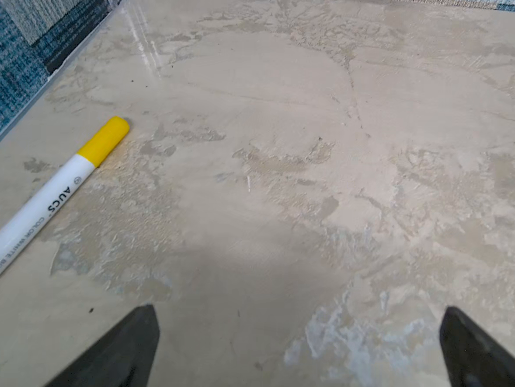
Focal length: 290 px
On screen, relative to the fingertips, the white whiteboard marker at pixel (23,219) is higher.
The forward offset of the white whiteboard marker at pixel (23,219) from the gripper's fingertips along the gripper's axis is 0.072m.
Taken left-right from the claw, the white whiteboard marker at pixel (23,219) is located 0.157m to the left.
